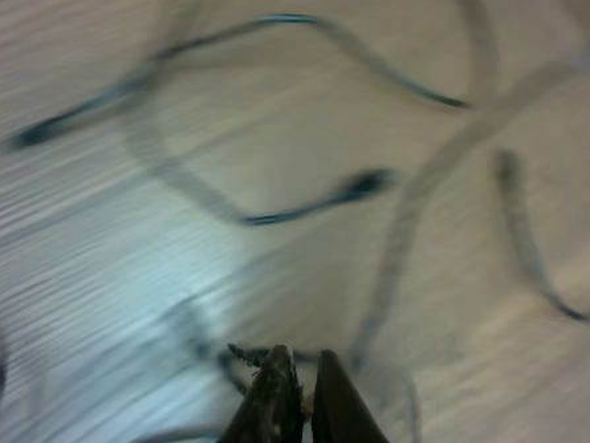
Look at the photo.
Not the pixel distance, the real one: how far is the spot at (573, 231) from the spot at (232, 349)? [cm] 26.4 centimetres
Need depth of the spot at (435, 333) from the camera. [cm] 28.6 centimetres
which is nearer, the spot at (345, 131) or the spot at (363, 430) the spot at (363, 430)
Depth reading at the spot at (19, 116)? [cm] 27.7 centimetres
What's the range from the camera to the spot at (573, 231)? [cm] 31.6 centimetres
